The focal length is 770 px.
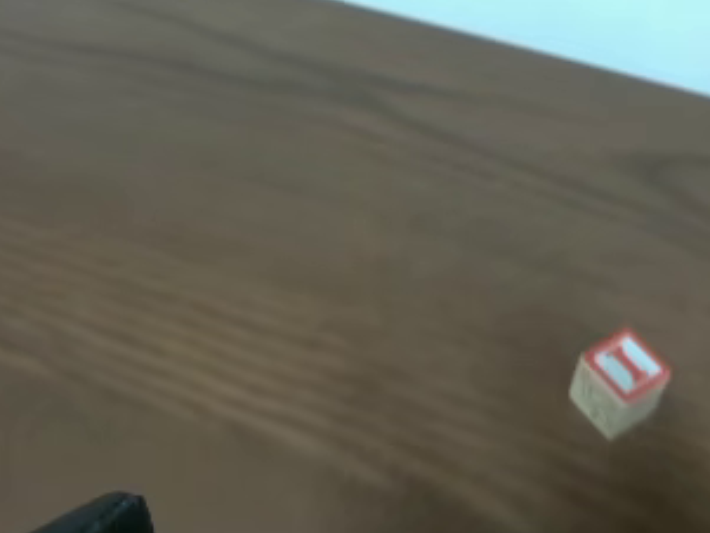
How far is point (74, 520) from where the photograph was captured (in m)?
0.091

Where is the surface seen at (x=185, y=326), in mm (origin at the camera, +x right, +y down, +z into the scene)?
(-76, 28, 377)

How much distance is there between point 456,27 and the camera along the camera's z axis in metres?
0.590

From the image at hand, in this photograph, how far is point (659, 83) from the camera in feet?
1.682

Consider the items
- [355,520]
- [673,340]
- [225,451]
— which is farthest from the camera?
[673,340]

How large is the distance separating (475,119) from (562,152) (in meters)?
0.061

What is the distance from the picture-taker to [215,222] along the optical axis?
16.65 inches

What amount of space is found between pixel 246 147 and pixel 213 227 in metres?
0.068

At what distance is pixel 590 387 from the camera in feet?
1.061

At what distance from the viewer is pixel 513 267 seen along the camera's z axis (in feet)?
1.302

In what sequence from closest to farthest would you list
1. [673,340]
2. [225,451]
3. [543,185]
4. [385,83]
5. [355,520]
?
[355,520], [225,451], [673,340], [543,185], [385,83]

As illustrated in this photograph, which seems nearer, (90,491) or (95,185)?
(90,491)

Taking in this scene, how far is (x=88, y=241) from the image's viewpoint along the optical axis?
16.33 inches

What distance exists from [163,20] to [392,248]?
265mm

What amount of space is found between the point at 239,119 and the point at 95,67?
10.4cm

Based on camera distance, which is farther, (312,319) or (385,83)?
(385,83)

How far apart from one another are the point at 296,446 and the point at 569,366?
13.0cm

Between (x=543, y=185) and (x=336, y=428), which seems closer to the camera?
(x=336, y=428)

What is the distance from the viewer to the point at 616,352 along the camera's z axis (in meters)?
0.322

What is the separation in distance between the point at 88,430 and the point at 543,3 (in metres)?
0.415

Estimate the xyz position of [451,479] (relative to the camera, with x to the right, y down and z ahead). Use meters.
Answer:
(0.041, 0.089, 0.318)

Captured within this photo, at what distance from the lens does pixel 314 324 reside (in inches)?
14.80

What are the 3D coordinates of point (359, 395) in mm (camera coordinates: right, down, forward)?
(4, 57, 348)
